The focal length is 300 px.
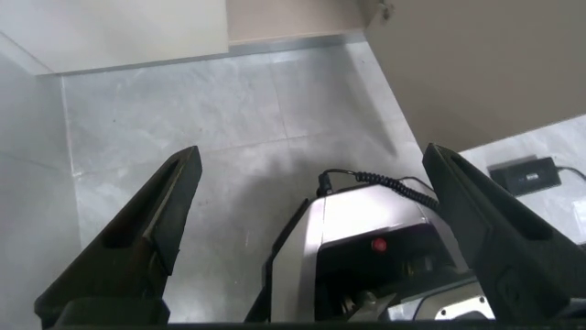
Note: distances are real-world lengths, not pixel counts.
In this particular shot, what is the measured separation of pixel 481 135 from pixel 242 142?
56.8 cm

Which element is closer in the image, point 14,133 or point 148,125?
point 14,133

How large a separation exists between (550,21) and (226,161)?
0.701 meters

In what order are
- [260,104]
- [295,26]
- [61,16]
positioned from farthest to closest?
[260,104] > [295,26] > [61,16]

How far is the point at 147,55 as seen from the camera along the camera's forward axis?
68.5 cm

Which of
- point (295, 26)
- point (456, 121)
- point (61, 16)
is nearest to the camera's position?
point (61, 16)

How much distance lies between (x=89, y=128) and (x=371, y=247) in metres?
0.747

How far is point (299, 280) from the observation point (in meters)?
0.543

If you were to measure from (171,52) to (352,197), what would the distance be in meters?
0.529

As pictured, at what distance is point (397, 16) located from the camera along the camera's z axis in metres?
0.723

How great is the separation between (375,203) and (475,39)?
0.356m

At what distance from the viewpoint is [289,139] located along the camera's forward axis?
0.861 meters

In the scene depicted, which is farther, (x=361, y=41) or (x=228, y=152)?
(x=361, y=41)

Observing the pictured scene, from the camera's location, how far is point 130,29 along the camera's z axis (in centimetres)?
59.5

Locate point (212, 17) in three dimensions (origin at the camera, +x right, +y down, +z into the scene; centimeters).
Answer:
(-16.6, -31.3, 62.1)

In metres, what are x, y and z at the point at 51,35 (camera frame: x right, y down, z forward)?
(-0.453, -0.250, 0.559)

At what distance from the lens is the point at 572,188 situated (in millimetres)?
993

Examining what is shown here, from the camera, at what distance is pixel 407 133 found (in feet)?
3.069

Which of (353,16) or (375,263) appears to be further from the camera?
(353,16)

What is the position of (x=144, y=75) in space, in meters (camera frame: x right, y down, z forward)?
(-0.402, -0.251, 0.809)

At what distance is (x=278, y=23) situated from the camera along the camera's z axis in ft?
2.395

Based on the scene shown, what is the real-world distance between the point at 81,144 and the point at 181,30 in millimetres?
396

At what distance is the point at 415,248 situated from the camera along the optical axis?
23.78 inches
